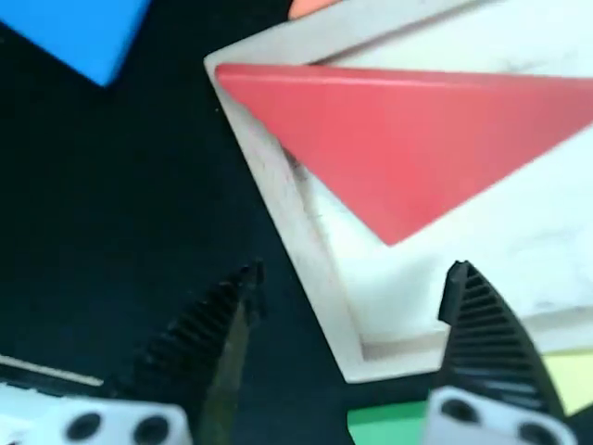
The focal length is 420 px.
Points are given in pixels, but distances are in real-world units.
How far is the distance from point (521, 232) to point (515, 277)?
0.018 m

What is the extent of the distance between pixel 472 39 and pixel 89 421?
11.6 cm

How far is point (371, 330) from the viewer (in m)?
0.154

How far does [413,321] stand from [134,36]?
12.6 centimetres

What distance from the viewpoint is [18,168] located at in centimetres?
12.8

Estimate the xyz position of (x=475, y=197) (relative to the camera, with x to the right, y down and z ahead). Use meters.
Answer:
(0.055, -0.006, 0.125)

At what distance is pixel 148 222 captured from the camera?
13.6 centimetres

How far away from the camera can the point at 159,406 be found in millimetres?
77

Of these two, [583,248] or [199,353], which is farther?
[583,248]

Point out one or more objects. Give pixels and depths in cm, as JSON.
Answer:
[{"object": "red triangle", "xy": [408, 139], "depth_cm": 11.0}]

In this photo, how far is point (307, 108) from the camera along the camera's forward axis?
106 mm

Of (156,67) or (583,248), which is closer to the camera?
(156,67)

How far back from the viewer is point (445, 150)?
0.364 ft

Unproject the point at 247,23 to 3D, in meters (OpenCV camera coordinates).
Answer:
(-0.011, -0.048, 0.104)

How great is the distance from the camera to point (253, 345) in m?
0.163

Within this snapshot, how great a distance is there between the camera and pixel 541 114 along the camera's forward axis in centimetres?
10.4

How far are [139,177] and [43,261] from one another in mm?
51

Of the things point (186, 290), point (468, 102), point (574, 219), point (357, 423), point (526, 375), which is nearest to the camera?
point (526, 375)
